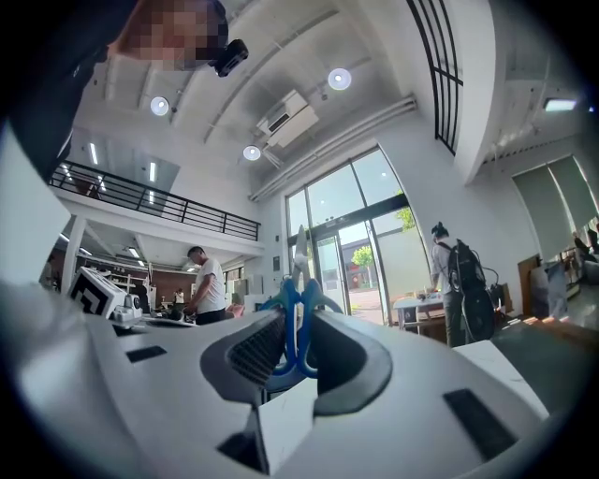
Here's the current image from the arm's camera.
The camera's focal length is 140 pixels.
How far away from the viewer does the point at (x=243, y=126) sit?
Roughly 374.6 centimeters.
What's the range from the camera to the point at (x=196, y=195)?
It's about 369.6 centimeters away.
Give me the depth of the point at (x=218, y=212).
That's 416.8 centimeters.
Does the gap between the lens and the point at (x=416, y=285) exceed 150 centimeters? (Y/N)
Y
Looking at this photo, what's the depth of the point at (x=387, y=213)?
Close to 290.4 centimeters.
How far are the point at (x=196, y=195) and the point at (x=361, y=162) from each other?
approx 510.9 centimeters
